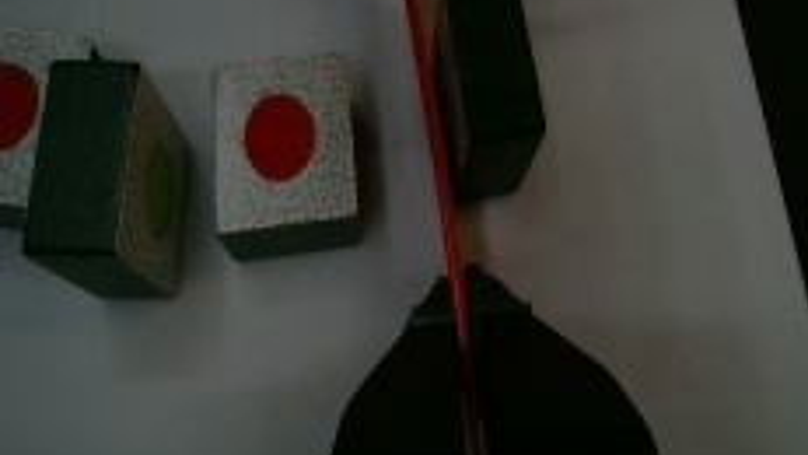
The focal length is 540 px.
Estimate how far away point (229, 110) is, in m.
0.12
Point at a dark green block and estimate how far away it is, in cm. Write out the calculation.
Location: (110, 166)
Endpoints: (37, 173), (183, 185)
Apparent size = sqrt((183 - 37)**2 + (185 - 173)**2) = 146 px
Actual size ~ 3.1 cm
Depth = focal length * actual size / apparent size = 540 * 3.1 / 146 = 11.5 cm
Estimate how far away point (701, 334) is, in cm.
14.0
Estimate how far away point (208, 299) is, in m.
0.13
